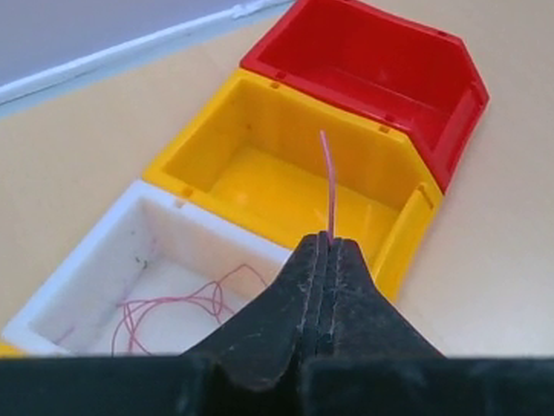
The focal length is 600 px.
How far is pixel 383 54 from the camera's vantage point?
516 mm

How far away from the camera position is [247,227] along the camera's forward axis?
1.229 feet

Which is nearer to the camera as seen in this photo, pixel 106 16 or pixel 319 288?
pixel 319 288

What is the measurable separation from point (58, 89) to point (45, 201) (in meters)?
0.13

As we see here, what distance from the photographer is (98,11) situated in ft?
1.80

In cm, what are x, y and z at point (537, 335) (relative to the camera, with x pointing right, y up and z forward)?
(18.6, -9.2, 41.1)

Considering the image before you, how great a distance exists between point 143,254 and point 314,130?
0.495 feet

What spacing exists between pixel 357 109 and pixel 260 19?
237 mm

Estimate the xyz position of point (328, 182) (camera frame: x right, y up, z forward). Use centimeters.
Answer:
(4.2, 2.1, 48.4)

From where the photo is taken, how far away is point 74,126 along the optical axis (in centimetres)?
52.4

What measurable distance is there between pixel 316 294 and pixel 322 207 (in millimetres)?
369

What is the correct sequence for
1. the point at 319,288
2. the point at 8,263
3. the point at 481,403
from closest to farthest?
the point at 481,403
the point at 319,288
the point at 8,263

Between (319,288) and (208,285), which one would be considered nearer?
(319,288)

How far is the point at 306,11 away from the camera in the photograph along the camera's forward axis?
0.50 meters

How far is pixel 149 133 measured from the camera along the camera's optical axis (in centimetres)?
52.0

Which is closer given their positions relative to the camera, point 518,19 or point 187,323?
point 187,323

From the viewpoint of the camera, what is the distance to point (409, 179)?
0.43 metres

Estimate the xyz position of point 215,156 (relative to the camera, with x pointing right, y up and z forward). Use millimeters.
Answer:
(-46, 39, 461)

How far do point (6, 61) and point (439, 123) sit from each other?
1.243 feet

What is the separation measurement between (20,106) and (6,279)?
0.18 m

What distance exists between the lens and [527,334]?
1.353ft

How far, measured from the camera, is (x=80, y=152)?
509 millimetres

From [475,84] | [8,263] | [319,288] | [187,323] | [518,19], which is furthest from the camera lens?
[518,19]
